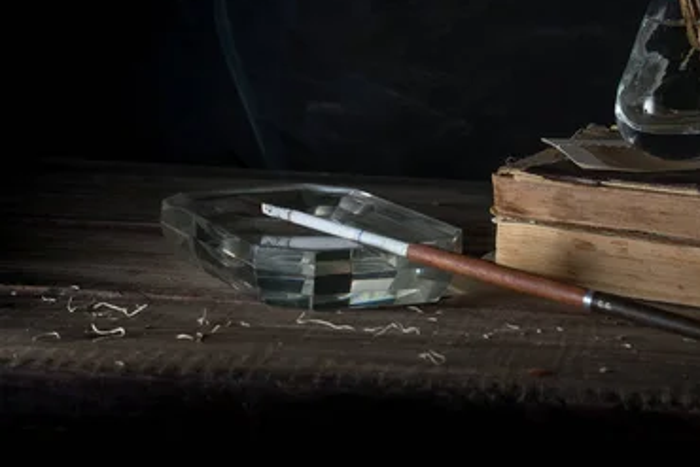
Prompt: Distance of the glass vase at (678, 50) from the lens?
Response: It's about 1088 millimetres away.

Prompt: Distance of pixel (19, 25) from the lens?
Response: It's about 1398 millimetres away.

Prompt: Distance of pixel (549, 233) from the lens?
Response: It's about 1074 millimetres away.

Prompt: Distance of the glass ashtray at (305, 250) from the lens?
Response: It's about 1029 millimetres away.

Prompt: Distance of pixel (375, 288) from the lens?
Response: It's about 1040 millimetres away.

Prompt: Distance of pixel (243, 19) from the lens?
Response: It's about 1376 millimetres away.

